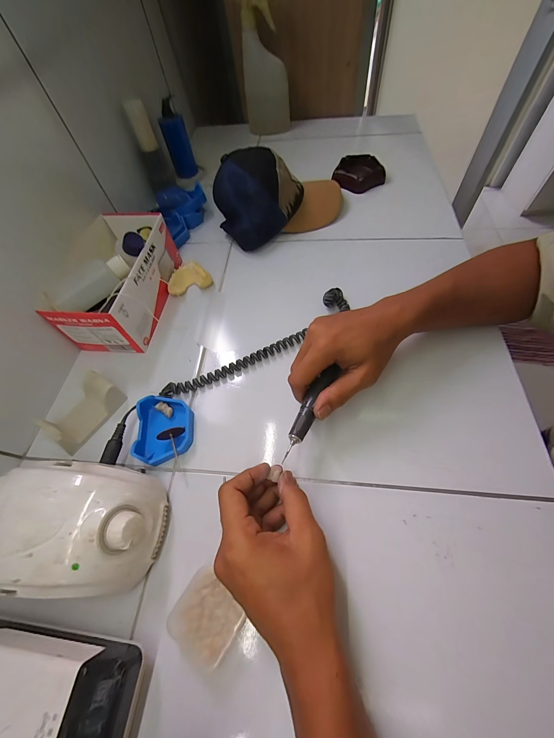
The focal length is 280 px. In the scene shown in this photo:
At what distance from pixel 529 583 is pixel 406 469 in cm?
13.0

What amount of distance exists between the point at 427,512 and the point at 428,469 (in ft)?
0.138

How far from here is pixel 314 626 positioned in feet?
0.626

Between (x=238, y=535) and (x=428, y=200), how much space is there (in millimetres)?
1302

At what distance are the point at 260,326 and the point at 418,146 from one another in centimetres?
78.4

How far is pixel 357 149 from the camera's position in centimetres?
74.4

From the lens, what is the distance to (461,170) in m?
1.045

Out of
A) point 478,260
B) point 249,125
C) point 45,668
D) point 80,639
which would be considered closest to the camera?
point 45,668

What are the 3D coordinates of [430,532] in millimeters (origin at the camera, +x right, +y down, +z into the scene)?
(147, 156, 268)

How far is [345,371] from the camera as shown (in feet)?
0.994

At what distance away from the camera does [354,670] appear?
0.213 metres

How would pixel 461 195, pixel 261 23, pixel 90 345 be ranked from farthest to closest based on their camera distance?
1. pixel 461 195
2. pixel 261 23
3. pixel 90 345

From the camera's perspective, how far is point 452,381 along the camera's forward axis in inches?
13.57

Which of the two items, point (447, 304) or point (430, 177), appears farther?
point (430, 177)

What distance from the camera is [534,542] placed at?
10.29 inches

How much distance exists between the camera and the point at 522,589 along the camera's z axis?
248 mm

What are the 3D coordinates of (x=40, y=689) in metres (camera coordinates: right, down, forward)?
(-0.157, 0.214, 0.186)

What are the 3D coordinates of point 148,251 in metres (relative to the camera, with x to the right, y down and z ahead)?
(-0.183, -0.166, 0.398)

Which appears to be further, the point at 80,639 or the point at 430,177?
the point at 430,177

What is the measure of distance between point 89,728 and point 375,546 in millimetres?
241

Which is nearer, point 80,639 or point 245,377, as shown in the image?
point 80,639

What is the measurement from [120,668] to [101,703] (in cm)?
1.7

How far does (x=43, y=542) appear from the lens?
0.220m
